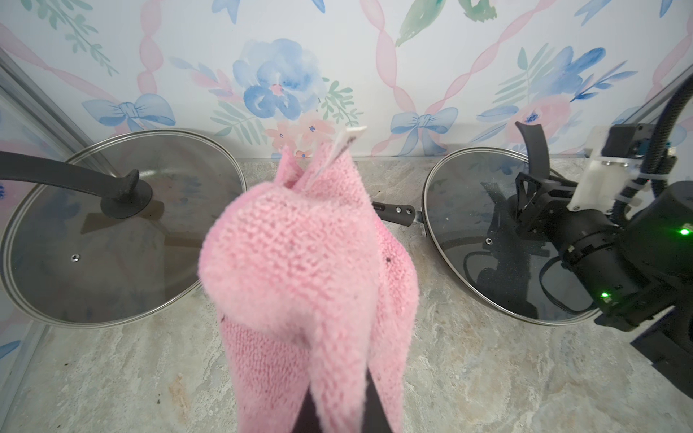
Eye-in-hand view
Out of the surface at <301, 413> and the surface at <459, 363>, closest to the camera is the surface at <301, 413>.
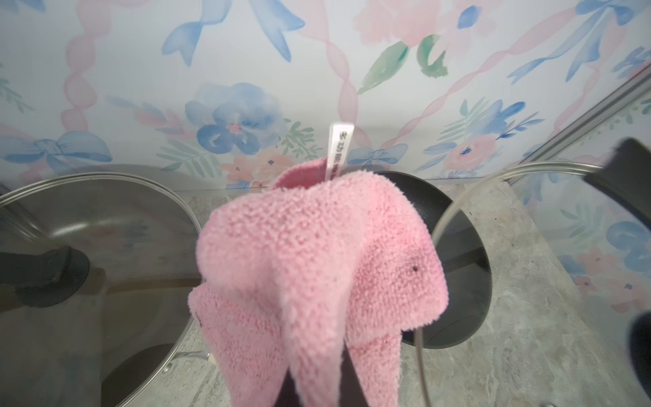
Out of the surface at <114, 389> and the surface at <391, 299>, closest to the camera is the surface at <391, 299>.
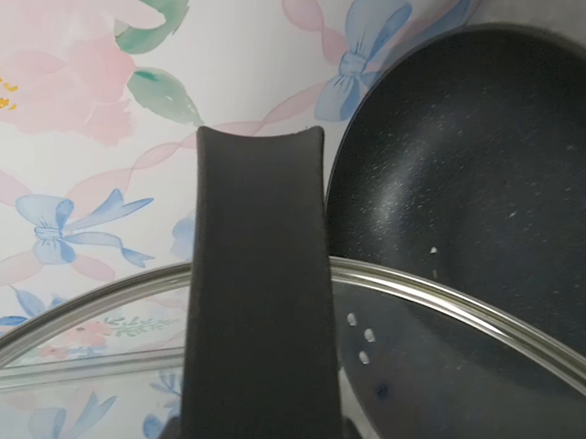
Out of the surface at <76, 392> and the surface at <110, 200>, closest to the camera is the surface at <110, 200>.
